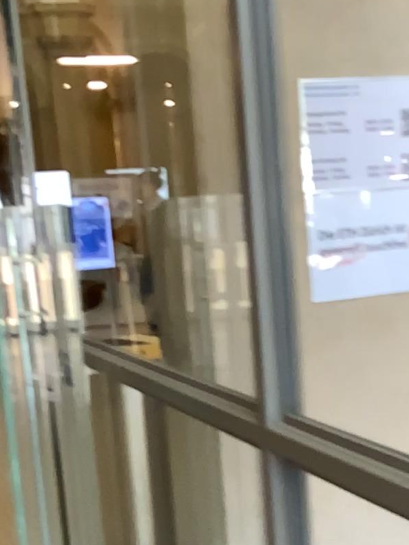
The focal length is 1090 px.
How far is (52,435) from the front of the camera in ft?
8.55

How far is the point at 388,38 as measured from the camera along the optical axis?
124 inches

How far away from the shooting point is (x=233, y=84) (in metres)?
1.73

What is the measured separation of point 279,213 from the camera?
167 centimetres

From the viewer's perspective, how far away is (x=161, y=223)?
133 inches

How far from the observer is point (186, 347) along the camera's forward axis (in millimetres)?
3388

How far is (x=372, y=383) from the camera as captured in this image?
3176mm

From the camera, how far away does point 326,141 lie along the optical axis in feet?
10.1
